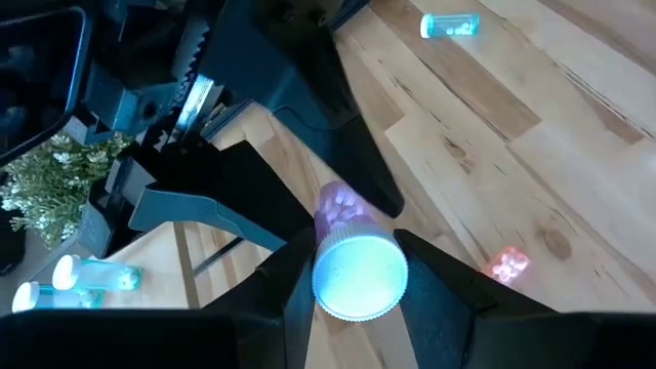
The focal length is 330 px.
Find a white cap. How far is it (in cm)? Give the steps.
Position in the image: (361, 264)
Endpoints: (359, 223), (359, 321)
Size in pixels = 321 - 223 = 98 px
True size ≈ 2.9 cm
Depth = focal length · true size / size in pixels = 330 · 2.9 / 98 = 9.8 cm
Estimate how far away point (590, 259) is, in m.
0.272
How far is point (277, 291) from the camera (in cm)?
6.4
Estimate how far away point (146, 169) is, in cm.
14.9
